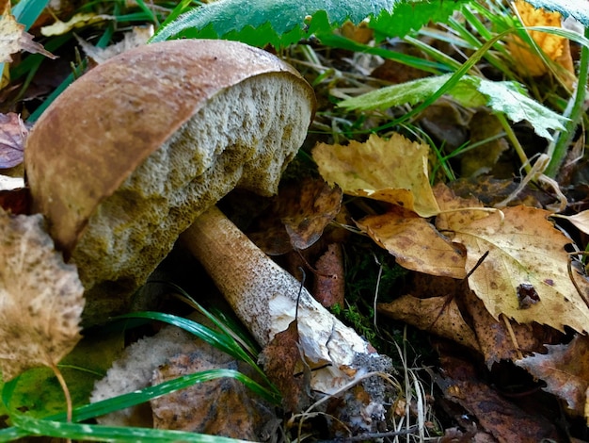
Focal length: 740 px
Q1. What depth does the camera see the brown autumn leaf at (490, 404) at?
A: 22.6 centimetres
B: 41.4 centimetres
A1. A

Q2. How much jaw opening does the mushroom stem at (278, 303) require (cm)?
A2. 2.1 centimetres

Q3. Tell me how far into the scene the yellow autumn leaf at (381, 172) sits, measured from the camera.
A: 50.1 centimetres
B: 27.5 centimetres
C: 91.2 centimetres
A3. B

